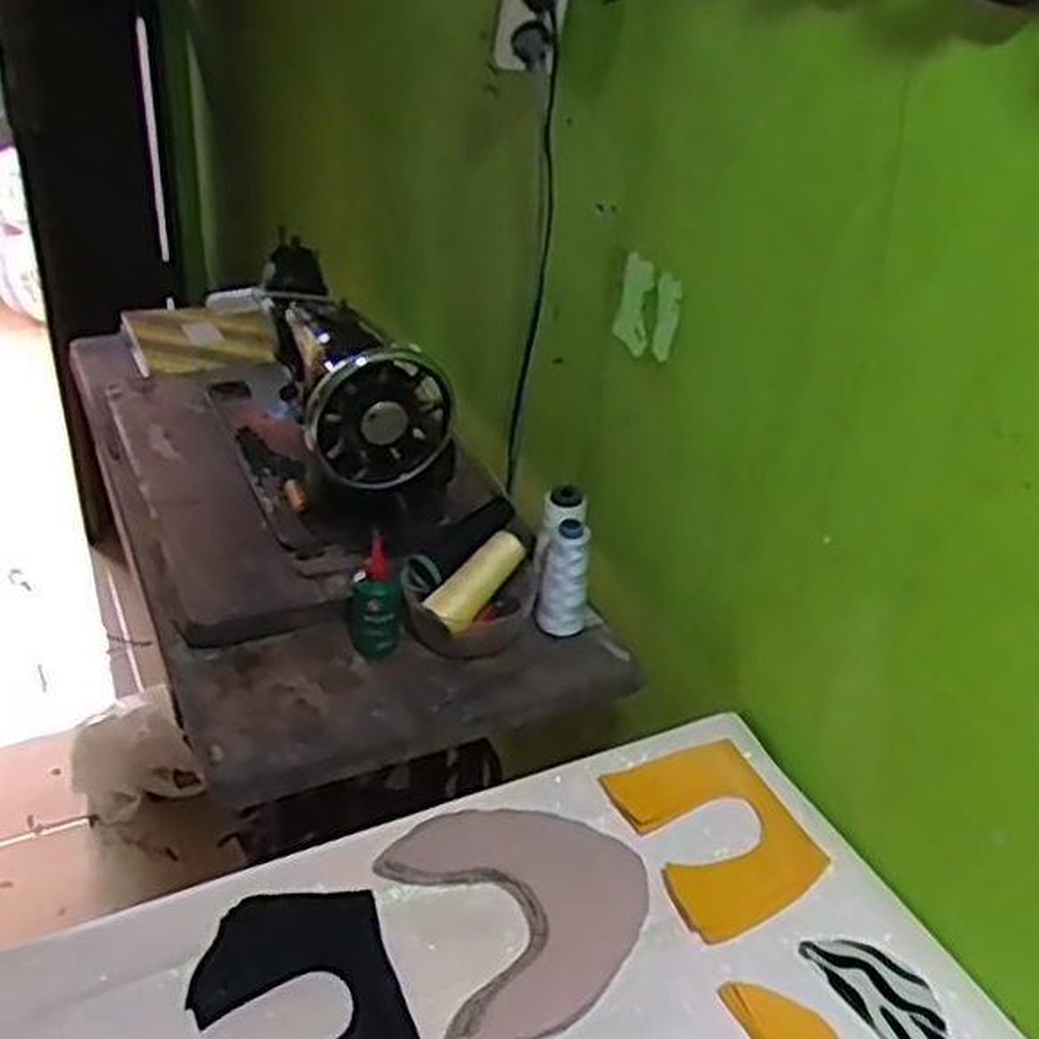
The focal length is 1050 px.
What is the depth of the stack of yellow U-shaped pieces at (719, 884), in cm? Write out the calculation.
Edges: (670, 752), (771, 917)
Physical size ≈ 14.6 cm
Size in pixels = √((771 − 670)² + (917 − 752)²) = 193 px
Depth = focal length × physical size / size in pixels = 1050 × 14.6 / 193 = 79.4 cm
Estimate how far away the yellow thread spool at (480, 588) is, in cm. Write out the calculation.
Edges: (519, 539), (439, 621)
Physical size ≈ 10.4 cm
Size in pixels = √((519 − 439)² + (621 − 539)²) = 115 px
Depth = focal length × physical size / size in pixels = 1050 × 10.4 / 115 = 95.0 cm
